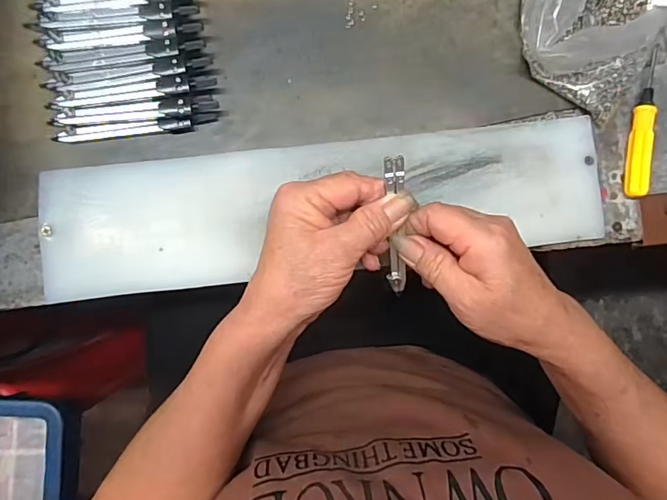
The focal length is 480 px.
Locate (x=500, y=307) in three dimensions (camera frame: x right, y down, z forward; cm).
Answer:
(9.1, 3.2, 26.2)

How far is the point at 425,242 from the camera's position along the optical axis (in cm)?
28.5

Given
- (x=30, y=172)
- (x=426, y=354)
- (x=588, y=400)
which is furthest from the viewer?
(x=426, y=354)

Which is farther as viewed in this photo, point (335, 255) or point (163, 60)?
point (163, 60)

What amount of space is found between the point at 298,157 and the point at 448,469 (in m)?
0.223

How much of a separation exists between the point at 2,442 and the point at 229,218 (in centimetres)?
36.1

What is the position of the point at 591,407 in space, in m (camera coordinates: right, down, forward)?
(0.158, 0.096, 0.294)

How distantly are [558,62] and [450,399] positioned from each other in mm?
253

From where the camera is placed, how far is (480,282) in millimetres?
266

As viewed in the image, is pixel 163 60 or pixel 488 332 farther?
pixel 163 60

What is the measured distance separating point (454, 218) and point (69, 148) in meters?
0.271

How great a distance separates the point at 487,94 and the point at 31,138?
0.335 metres

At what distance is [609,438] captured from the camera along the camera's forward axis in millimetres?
298

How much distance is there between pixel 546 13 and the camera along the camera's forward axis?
330mm

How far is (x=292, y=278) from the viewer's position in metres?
0.254

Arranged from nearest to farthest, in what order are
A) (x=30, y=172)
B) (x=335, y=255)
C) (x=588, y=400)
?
1. (x=335, y=255)
2. (x=588, y=400)
3. (x=30, y=172)

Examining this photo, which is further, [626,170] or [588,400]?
[626,170]

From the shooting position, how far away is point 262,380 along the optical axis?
28.9 centimetres

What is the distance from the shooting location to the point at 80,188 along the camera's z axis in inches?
13.26

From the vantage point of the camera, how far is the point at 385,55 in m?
0.366

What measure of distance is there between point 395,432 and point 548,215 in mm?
192

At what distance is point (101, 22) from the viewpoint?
0.343 meters

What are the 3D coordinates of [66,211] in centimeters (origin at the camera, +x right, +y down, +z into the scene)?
(-18.7, -2.7, 33.6)
